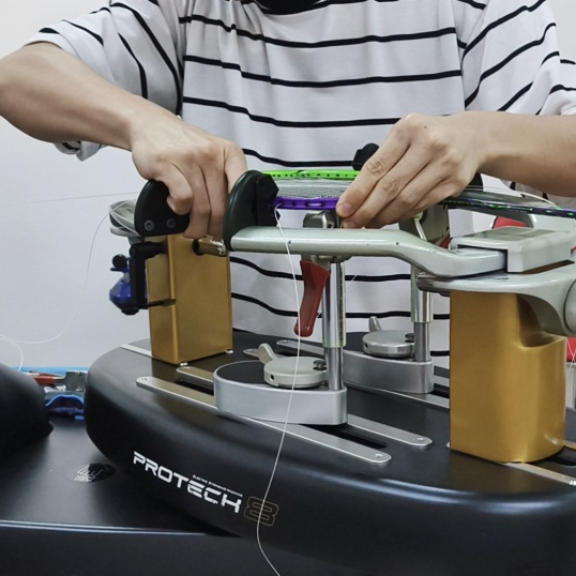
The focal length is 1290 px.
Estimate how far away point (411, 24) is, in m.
1.736
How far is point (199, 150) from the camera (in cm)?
139.4
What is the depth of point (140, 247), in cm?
148.6
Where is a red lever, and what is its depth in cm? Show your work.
Pixel: (311, 296)
Edge pixels: (304, 337), (316, 264)
Span in the image = sqrt((316 - 304)**2 + (337 - 264)**2) = 74 px
Actual span ~ 7.3 cm
Depth = focal length * actual span / span in the image = 1290 * 7.3 / 74 = 127.3 cm
